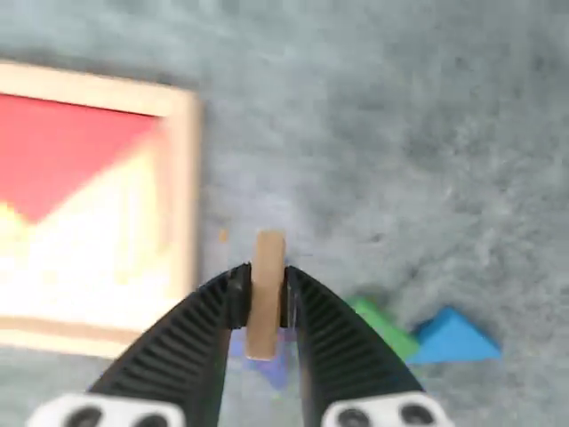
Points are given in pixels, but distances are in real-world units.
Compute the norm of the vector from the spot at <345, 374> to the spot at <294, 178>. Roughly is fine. 9 cm.
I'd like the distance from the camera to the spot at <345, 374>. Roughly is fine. 8 cm.
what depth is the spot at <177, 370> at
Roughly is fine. 8 cm.
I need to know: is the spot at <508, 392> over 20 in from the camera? Nope.
